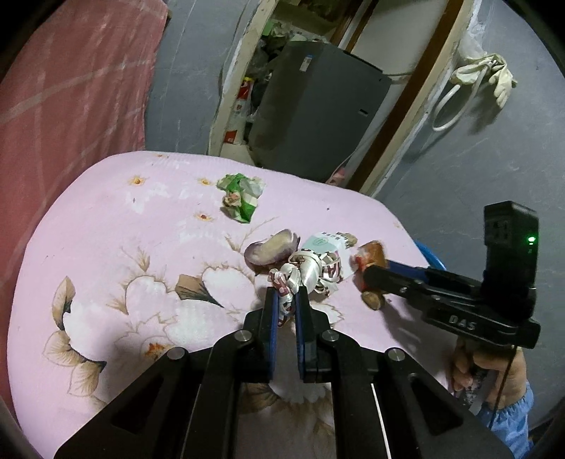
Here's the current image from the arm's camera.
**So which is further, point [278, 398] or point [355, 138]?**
Point [355, 138]

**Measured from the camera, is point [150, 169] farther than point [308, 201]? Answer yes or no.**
No

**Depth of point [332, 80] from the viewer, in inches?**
32.3 inches

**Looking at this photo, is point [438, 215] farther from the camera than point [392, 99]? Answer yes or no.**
No

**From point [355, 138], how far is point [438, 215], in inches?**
26.3 inches

